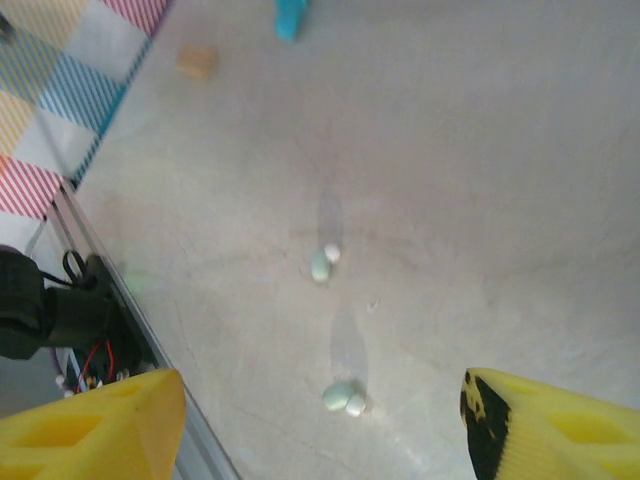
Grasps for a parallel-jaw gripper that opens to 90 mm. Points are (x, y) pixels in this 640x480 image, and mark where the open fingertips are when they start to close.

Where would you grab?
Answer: [[342, 427], [350, 369]]

